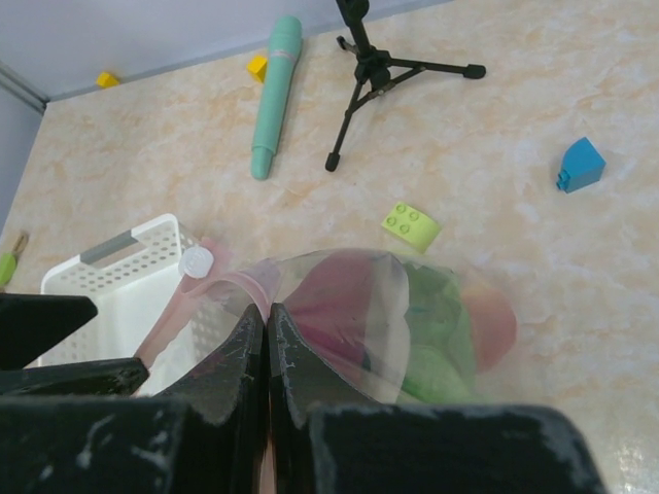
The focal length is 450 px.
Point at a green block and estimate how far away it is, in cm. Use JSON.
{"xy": [408, 221], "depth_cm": 44.7}
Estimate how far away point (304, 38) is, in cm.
62.9
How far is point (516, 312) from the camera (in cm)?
39.5
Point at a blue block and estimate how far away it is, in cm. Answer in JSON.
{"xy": [583, 164], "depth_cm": 38.5}
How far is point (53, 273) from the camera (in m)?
0.548
